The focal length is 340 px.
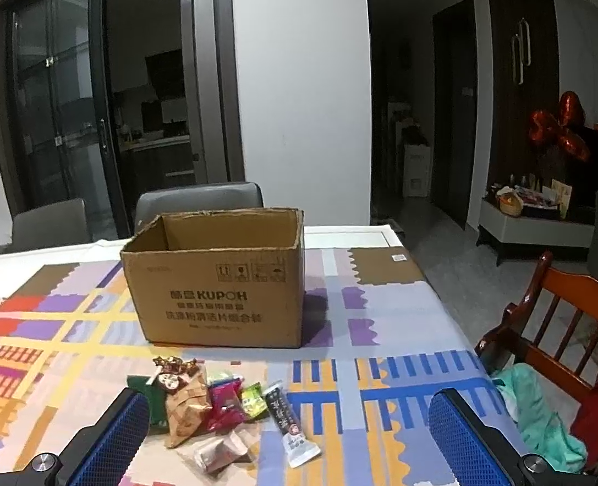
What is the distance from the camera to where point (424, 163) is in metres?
3.446

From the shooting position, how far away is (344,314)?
50.9 cm

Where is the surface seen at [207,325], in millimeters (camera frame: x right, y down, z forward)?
(-121, 106, 427)

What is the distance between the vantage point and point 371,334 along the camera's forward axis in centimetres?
46.0

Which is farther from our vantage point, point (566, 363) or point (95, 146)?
point (95, 146)

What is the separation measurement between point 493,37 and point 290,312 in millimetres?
2567

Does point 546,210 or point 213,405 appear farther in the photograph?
point 546,210

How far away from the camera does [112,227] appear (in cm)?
178.3

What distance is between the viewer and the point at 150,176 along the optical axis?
11.434 ft

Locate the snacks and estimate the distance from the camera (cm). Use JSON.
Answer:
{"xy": [219, 406], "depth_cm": 31.3}

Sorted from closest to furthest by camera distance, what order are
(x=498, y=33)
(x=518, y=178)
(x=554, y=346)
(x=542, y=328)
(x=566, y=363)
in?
(x=542, y=328), (x=566, y=363), (x=554, y=346), (x=498, y=33), (x=518, y=178)

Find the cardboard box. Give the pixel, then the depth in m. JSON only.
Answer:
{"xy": [219, 285], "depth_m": 0.398}

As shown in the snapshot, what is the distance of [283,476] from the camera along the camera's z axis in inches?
10.45

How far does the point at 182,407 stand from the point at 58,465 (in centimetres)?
27.7

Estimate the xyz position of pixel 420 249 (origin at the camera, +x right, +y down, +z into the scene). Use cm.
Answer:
(89.6, 2.9, 241.0)

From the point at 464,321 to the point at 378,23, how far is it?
11.731ft

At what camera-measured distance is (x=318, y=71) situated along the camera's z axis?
1.364 metres

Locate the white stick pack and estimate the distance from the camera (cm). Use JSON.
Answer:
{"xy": [290, 428], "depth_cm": 30.2}

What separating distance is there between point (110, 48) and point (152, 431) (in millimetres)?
4126

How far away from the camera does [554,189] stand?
2047 millimetres

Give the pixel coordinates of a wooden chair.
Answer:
(592, 292)
